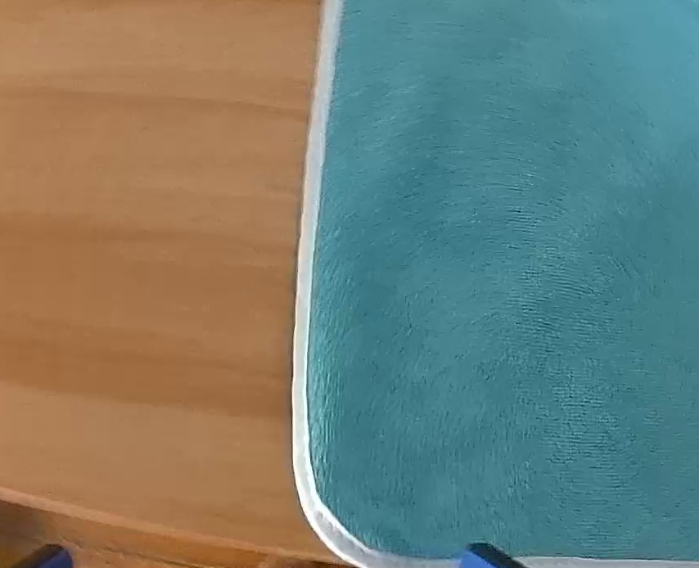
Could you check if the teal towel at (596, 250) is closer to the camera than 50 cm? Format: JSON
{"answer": true}
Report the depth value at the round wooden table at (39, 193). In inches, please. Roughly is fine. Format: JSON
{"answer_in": 8}
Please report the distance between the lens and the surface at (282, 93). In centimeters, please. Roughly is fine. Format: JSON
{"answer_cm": 22}
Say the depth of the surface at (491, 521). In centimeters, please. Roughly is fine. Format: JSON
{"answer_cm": 17}
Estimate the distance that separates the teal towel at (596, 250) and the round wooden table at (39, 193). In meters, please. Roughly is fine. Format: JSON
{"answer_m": 0.20}
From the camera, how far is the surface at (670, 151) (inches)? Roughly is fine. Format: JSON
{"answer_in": 9}
